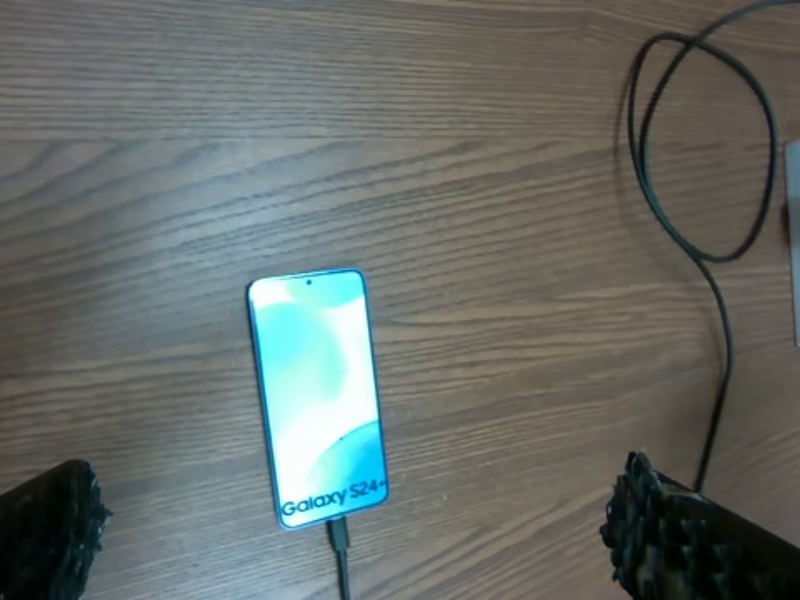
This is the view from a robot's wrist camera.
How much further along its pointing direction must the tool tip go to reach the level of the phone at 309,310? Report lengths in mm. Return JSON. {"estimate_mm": 230}
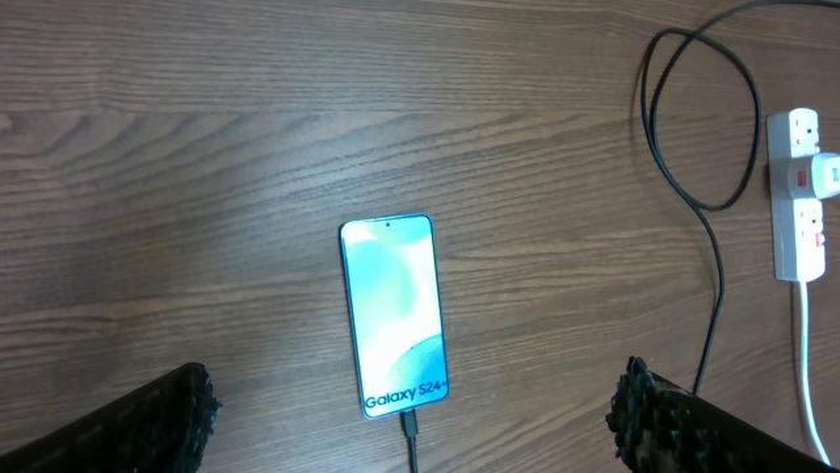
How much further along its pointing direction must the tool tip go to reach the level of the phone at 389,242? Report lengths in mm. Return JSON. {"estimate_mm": 231}
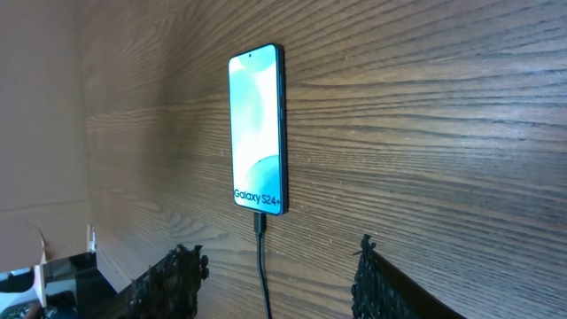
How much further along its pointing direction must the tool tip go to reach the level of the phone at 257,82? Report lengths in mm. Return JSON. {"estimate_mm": 207}
